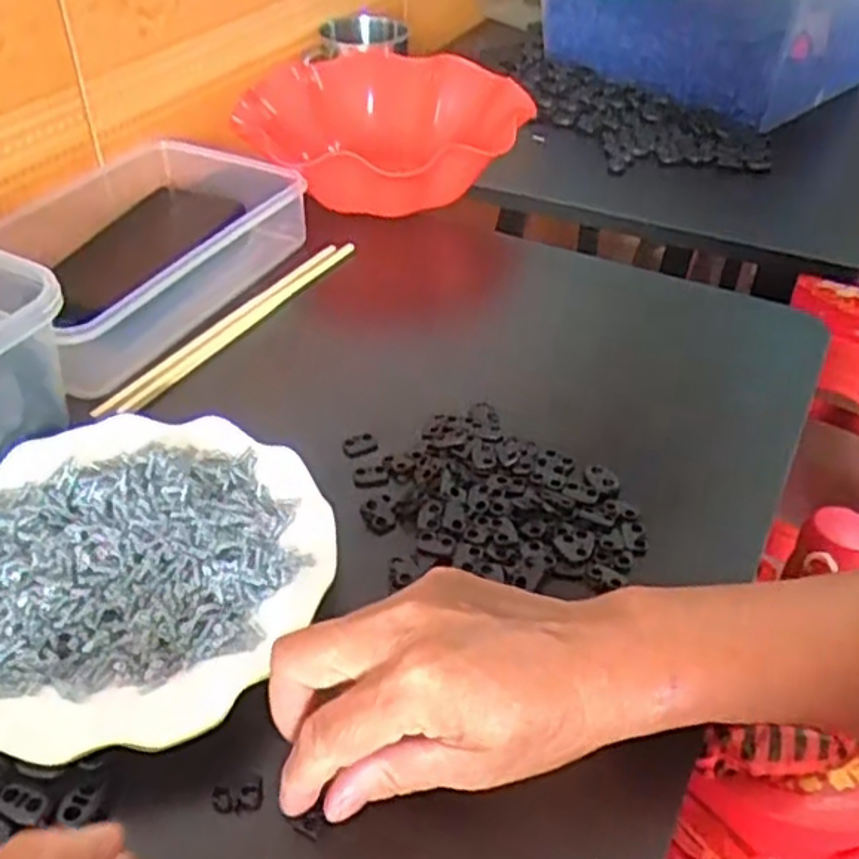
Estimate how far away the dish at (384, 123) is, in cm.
73.9
